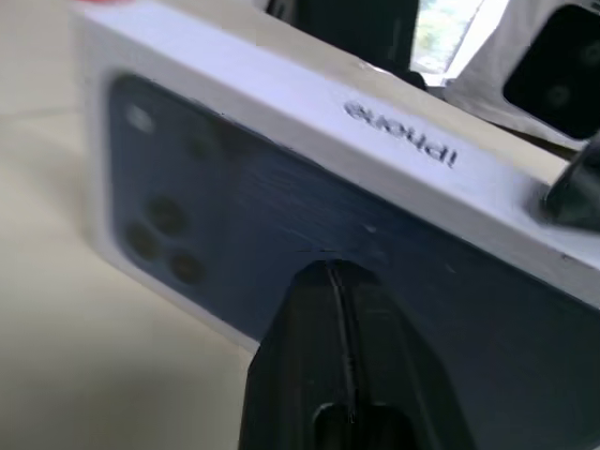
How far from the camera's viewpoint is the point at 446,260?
0.099m

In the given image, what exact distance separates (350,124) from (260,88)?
0.023 m

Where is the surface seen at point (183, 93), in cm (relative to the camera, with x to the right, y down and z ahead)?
(-2.9, -3.3, 10.6)

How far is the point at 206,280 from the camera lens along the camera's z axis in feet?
0.471

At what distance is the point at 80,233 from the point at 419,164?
5.63 inches

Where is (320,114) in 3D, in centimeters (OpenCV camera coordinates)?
(0.5, -2.6, 10.1)

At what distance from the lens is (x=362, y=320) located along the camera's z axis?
0.068m

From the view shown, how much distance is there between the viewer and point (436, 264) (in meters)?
0.100

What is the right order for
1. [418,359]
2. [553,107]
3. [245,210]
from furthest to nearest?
[553,107], [245,210], [418,359]

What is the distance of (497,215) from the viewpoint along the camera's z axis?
3.53 inches

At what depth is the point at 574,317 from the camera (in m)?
0.092

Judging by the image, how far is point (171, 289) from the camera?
15.6 centimetres

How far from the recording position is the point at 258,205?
0.113 metres

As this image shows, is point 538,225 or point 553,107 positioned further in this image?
point 553,107

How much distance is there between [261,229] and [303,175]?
0.87 inches

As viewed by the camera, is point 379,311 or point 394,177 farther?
point 394,177

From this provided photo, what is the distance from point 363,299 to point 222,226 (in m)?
0.061

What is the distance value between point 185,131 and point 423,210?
6.3 cm

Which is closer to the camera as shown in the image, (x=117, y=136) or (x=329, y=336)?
(x=329, y=336)

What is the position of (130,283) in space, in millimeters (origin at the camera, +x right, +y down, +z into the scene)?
(-65, 22, 160)

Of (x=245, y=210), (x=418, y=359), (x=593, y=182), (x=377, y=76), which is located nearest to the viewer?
(x=418, y=359)

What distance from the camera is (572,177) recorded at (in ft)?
0.297

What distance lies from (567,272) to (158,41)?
0.109 meters
